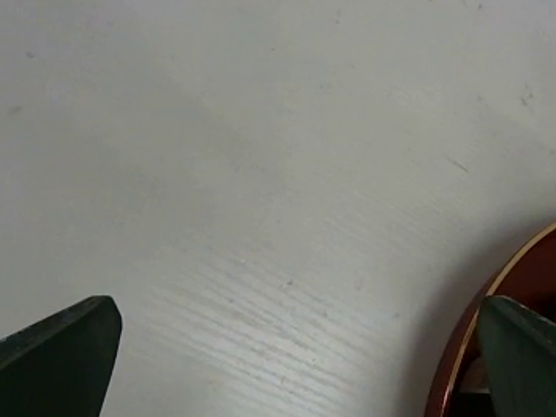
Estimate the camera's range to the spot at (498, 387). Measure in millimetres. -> 130
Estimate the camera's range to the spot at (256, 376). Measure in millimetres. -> 252
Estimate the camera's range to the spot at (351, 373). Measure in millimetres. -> 267
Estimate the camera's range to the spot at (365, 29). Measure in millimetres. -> 316
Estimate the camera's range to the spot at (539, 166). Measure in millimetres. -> 336
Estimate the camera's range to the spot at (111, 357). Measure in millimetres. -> 148
